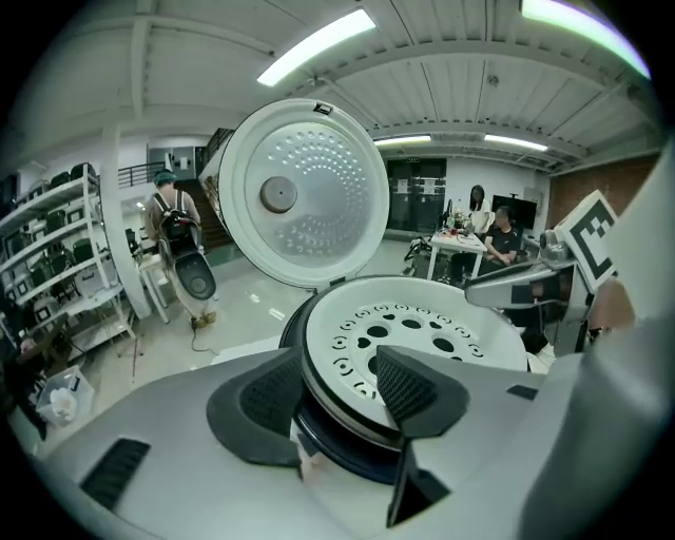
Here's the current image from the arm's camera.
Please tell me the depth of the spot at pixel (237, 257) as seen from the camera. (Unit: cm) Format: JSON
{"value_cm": 269}
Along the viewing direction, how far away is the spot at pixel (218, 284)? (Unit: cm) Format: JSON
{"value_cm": 223}
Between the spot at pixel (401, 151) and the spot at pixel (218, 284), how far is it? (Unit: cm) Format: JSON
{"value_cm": 501}
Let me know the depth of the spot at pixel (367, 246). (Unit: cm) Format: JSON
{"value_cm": 29}
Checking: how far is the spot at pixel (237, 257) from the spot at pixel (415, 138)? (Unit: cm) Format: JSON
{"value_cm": 395}
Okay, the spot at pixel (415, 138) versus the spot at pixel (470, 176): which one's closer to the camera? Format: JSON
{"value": "spot at pixel (415, 138)"}
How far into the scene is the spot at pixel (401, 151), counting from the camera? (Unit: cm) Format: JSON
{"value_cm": 344}
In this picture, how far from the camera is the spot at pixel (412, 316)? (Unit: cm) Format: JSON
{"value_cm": 20}
